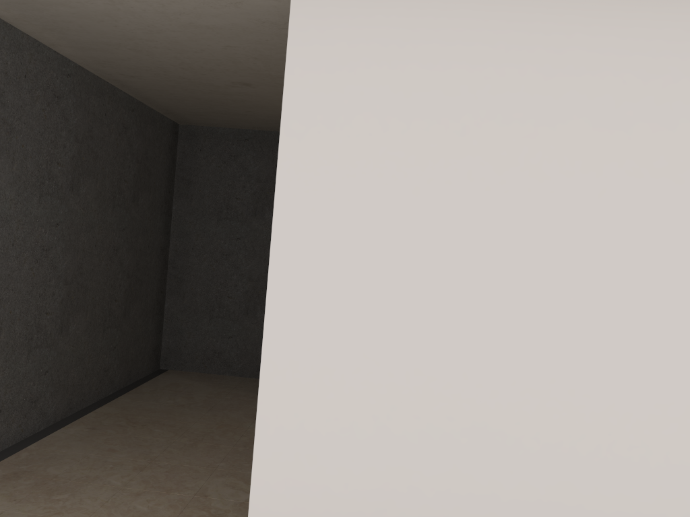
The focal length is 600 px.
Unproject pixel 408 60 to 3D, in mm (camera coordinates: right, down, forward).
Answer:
(226, -703, 2125)

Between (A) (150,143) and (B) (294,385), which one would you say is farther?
(A) (150,143)

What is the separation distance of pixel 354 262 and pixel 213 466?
214 cm

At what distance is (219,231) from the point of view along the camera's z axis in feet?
19.8

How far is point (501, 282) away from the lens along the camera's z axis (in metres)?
2.11

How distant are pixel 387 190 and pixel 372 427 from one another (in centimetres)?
86

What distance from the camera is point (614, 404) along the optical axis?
2.09 meters

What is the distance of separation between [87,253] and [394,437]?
318cm

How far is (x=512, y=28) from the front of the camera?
6.88ft

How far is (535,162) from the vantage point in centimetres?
210

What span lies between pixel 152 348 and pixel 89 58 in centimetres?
295

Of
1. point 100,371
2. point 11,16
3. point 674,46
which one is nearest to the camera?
point 674,46

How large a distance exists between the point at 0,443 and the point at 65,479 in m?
0.63

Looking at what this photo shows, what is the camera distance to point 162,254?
5.92 metres

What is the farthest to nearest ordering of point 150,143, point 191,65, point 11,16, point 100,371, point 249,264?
point 249,264 > point 150,143 > point 100,371 > point 191,65 > point 11,16

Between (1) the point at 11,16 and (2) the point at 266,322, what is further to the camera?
(1) the point at 11,16

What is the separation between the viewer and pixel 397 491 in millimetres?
2150

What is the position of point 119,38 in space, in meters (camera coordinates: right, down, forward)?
(-1.30, -1.27, 3.44)

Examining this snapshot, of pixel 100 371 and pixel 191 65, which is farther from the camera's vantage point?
pixel 100 371

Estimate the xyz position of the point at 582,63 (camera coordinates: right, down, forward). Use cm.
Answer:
(83, -68, 208)

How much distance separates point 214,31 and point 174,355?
12.4 feet

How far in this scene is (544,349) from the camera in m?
2.11

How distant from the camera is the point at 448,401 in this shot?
213cm
